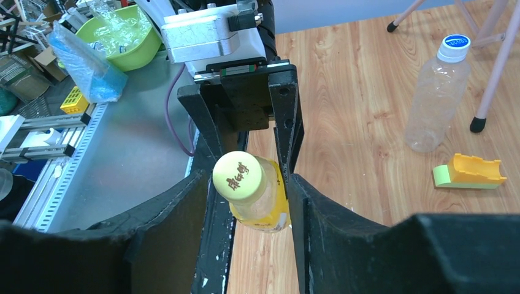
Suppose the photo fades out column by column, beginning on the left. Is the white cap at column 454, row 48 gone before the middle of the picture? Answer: no
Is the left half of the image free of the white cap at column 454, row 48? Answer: yes
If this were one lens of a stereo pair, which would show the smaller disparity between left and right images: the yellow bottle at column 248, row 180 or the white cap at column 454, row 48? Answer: the white cap
